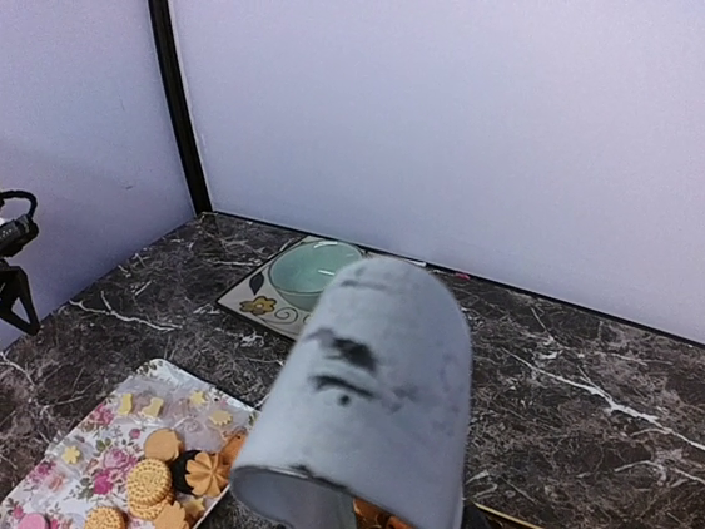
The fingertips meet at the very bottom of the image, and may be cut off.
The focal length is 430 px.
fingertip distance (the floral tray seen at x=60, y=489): 443 millimetres
